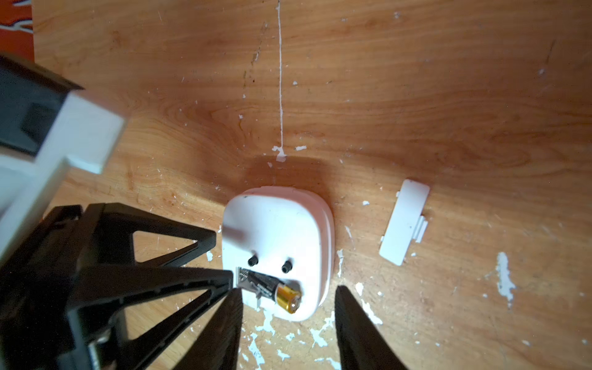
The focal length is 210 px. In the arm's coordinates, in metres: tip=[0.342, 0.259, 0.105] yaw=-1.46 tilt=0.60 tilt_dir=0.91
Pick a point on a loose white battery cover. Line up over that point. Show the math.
Loose white battery cover: pixel (404, 222)
Going straight down, the gripper lands at: (329, 250)
Error right in the image ≈ 0.048 m
Error up in the image ≈ 0.020 m
Image right, in the arm's axes = (cos(yaw), sin(yaw)) = (cos(-1.46), sin(-1.46)) = (0.111, -0.994)
Image up, in the arm's axes = (-sin(yaw), cos(yaw)) = (0.994, 0.111)
Move = error right * image right + error up * image up = 0.048 * (0.111, -0.994) + 0.020 * (0.994, 0.111) = (0.025, -0.045) m
Goal = tip + move = (0.342, 0.259) + (0.025, -0.045) = (0.367, 0.214) m
Distance to move = sqrt(0.025^2 + (-0.045)^2) = 0.051 m
Lined up before the move (within 0.02 m)? 0.051 >= 0.02, so no
